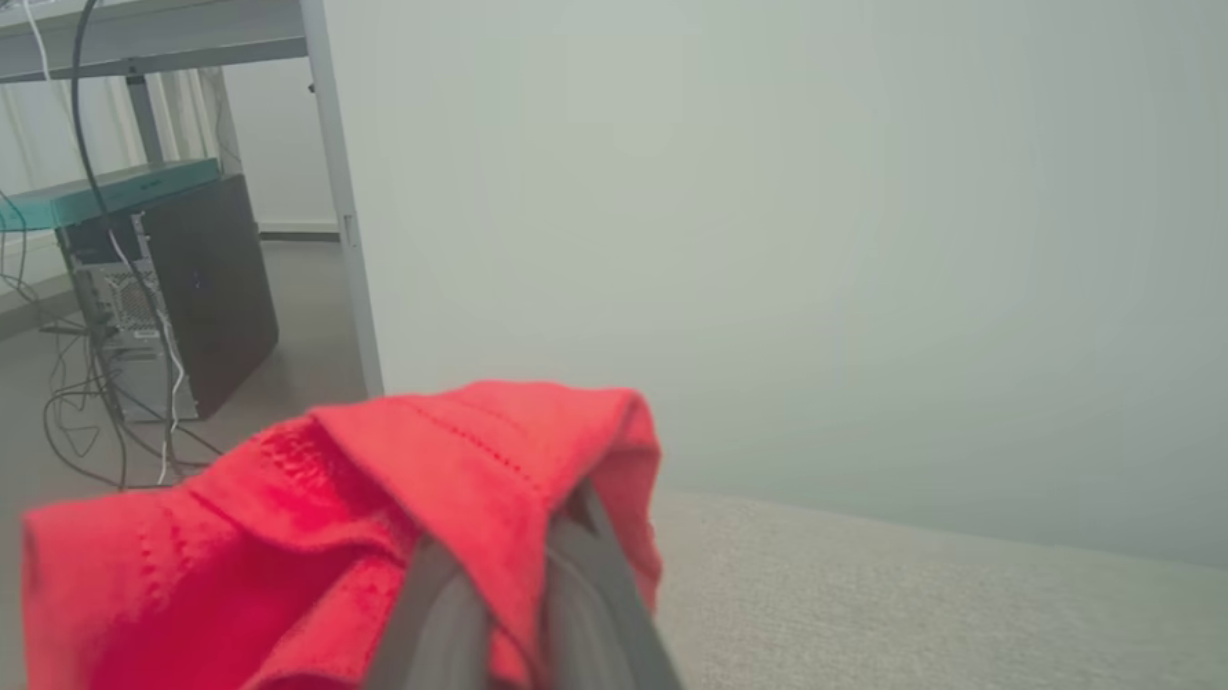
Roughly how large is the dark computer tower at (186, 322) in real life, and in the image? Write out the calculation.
Physical span ≈ 48.0 cm
Endpoints: (150, 204), (213, 411)
Span in pixels = √((213 − 150)² + (411 − 204)²) = 216 px
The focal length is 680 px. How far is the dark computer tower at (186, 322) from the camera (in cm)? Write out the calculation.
Depth = focal length × physical span / span in pixels = 680 × 48.0 / 216 = 151.1 cm
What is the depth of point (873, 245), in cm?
59.4
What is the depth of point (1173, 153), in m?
0.49
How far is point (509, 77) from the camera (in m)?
0.64
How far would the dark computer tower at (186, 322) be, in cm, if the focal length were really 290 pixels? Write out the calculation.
Depth = focal length × physical span / span in pixels = 290 × 48.0 / 216 = 64.4 cm
